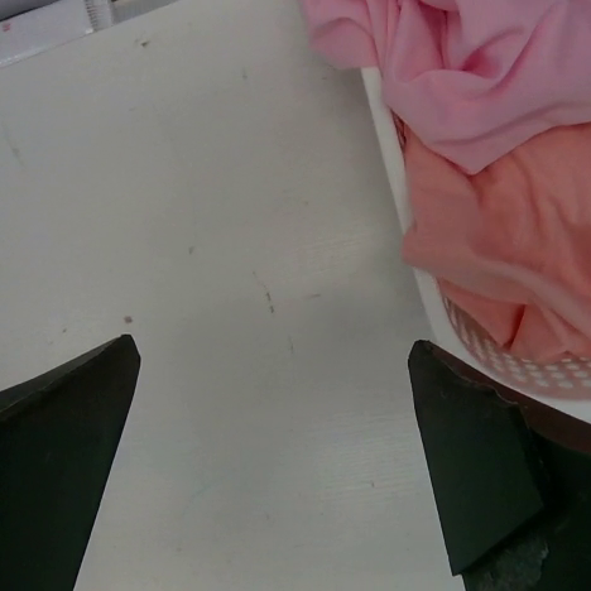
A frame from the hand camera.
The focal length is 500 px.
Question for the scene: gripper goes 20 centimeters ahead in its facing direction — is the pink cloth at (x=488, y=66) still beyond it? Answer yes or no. No
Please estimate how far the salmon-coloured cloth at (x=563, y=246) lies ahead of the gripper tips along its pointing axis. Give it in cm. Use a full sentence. Along where the gripper points, the separation between its tips and the salmon-coloured cloth at (x=563, y=246) is 9.4 centimeters.
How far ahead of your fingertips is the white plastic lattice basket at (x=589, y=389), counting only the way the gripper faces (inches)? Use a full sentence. The fingertips would draw level with the white plastic lattice basket at (x=589, y=389) after a forward move of 1.5 inches.
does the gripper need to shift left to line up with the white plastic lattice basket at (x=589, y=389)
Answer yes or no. No
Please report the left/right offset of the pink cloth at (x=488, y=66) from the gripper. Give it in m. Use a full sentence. The lateral shift required before the jaws line up with the pink cloth at (x=488, y=66) is 0.091 meters right.
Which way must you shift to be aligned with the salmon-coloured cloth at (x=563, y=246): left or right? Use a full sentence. To center on the salmon-coloured cloth at (x=563, y=246), the arm must translate right.
